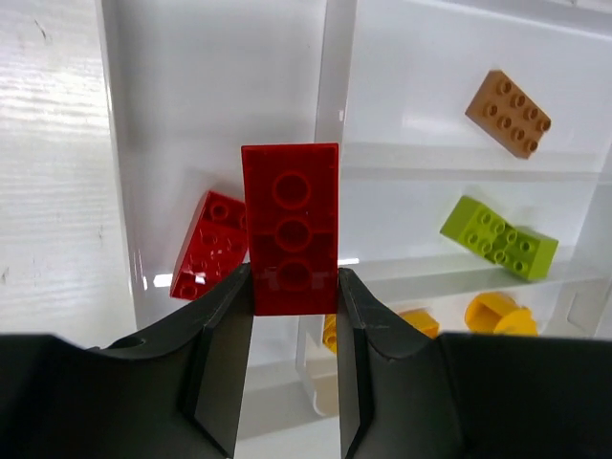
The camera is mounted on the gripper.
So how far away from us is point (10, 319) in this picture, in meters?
0.198m
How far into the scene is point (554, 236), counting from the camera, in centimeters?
32.2cm
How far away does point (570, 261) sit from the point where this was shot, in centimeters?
34.1cm
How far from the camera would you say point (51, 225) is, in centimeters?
18.9cm
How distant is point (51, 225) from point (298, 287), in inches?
5.4in
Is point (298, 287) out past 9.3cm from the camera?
yes
